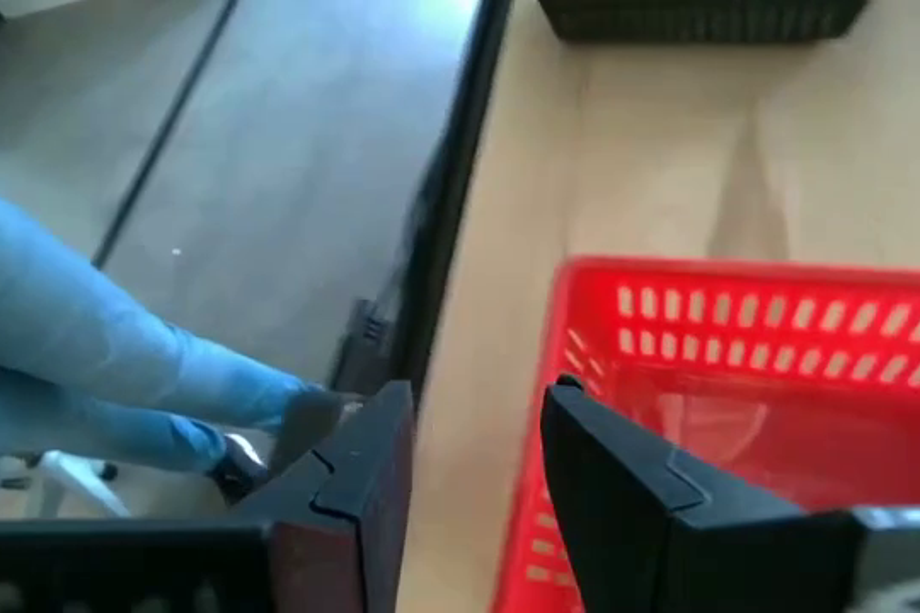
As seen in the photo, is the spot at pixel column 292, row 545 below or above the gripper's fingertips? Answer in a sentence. The spot at pixel column 292, row 545 appears below the gripper's fingertips in the photo.
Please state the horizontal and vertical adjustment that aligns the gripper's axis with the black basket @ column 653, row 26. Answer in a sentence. Translate 10 cm right and 9 cm up.
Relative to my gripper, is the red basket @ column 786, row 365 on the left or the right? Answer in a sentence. I'd say right.
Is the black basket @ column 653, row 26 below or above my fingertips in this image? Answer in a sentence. In the image, the black basket @ column 653, row 26 is above the fingertips.
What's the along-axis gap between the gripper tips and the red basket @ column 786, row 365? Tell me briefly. Approx. 7 cm.
